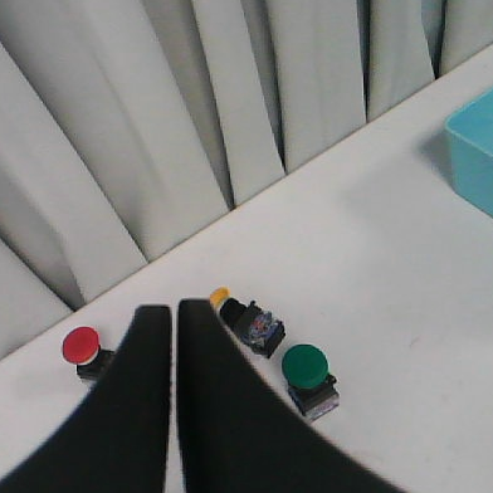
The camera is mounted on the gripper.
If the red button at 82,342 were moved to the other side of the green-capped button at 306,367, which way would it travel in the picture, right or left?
Right.
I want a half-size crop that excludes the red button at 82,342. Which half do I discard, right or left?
Left.
